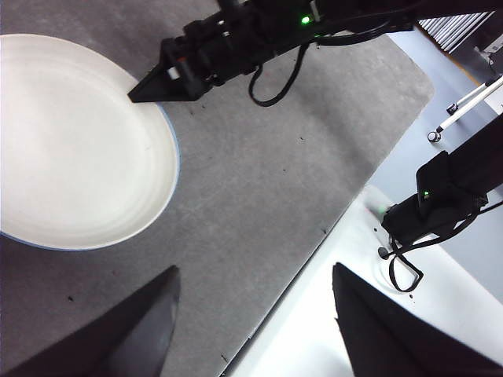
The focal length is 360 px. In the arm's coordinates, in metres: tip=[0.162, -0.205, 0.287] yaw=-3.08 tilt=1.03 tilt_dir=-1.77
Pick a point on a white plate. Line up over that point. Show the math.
White plate: at (71, 148)
Spot straight below the gripper: below the picture
Gap right in the picture ≈ -0.108 m
Gap up in the picture ≈ 0.177 m
Picture right, in the arm's axes = (cos(yaw), sin(yaw)) = (cos(-3.08), sin(-3.08)) = (-0.998, -0.062)
Picture up, in the arm's axes = (-sin(yaw), cos(yaw)) = (0.062, -0.998)
Move = gap right × picture right + gap up × picture up = -0.108 × (-0.998, -0.062) + 0.177 × (0.062, -0.998) = (0.119, -0.170) m
New position = tip + move = (0.162, -0.205) + (0.119, -0.170) = (0.281, -0.375) m
Distance to move = √(0.119² + (-0.170)²) = 0.208 m
Already lined up (within 0.02 m)? 0.208 ≥ 0.02, so no
